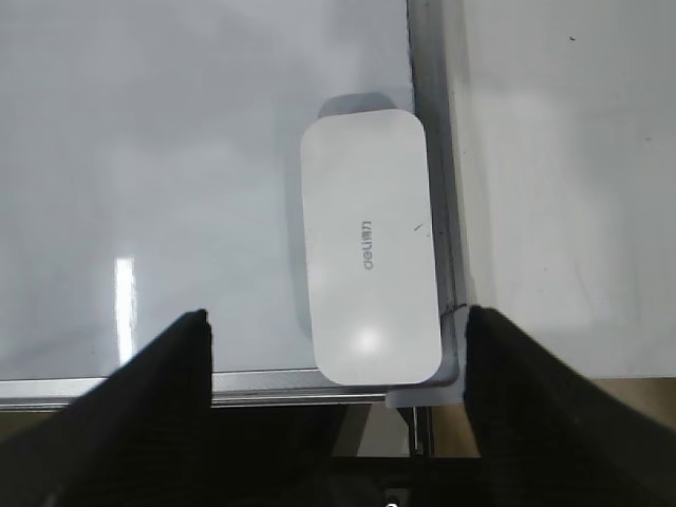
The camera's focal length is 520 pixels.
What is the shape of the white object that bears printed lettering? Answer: Rectangular with rounded corners
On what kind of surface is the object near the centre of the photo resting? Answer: A smooth, pale, glossy surface
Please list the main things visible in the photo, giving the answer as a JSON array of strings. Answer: ["white case-like object with printed lettering", "pale panels", "metallic edge strip", "dark gripper fingers"]
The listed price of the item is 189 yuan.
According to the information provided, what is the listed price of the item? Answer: The listed price of the item is 189 yuan.
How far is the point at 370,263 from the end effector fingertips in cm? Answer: 12.8 centimetres.
